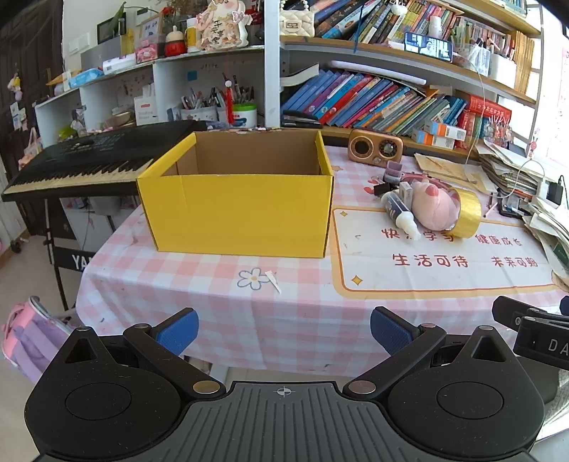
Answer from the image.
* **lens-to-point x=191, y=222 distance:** 12.5 inches
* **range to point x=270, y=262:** 13.4 inches
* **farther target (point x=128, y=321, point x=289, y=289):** point x=128, y=321
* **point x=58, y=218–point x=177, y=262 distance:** 71.7 inches
